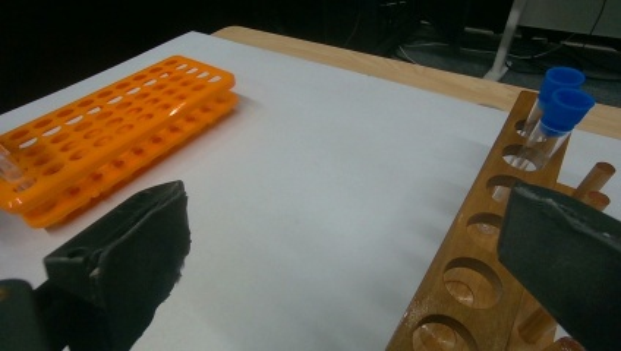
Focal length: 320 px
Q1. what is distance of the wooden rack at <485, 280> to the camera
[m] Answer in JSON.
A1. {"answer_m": 0.134}

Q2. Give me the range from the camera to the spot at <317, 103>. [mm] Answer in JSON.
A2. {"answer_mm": 396}

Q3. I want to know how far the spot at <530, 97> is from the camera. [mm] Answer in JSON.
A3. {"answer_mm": 218}

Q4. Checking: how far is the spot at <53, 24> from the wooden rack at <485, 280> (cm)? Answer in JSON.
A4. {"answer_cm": 114.1}

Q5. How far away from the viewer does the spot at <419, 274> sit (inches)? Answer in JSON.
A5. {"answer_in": 8.8}

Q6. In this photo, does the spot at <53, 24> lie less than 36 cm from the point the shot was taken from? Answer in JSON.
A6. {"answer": false}

